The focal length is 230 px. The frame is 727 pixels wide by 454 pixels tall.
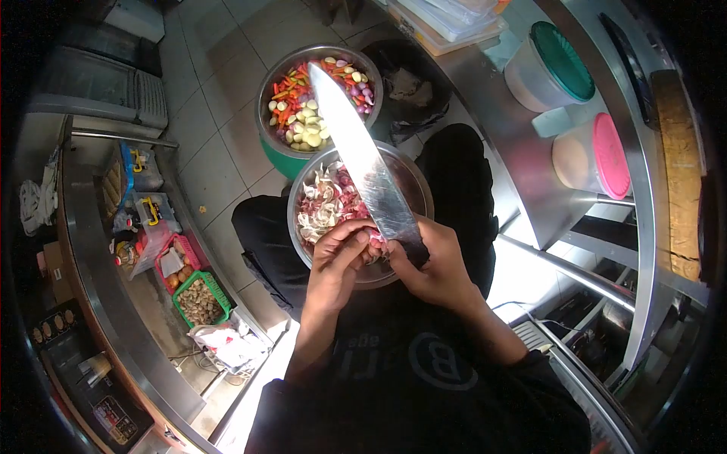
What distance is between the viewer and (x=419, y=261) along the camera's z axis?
0.298 metres

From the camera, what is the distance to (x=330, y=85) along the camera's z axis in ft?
0.529

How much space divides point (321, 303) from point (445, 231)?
0.186 m

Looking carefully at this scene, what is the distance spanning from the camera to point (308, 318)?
1.031 feet

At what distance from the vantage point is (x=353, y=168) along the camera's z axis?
8.80 inches

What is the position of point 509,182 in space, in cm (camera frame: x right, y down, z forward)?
(47.8, -14.8, 63.5)

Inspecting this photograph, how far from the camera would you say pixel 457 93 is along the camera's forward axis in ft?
1.992

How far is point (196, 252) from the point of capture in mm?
931

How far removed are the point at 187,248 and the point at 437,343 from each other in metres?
1.132

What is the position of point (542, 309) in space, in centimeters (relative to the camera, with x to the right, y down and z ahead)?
(113.7, 51.2, 107.0)

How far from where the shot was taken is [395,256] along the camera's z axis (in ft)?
0.904

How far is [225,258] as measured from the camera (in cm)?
115.6

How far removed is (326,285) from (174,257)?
1043 millimetres

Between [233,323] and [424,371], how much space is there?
3.390 ft

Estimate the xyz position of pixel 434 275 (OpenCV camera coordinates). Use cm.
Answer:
(8.4, 5.5, 25.7)

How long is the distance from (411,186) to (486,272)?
0.791 ft

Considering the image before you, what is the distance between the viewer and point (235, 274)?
1178 millimetres
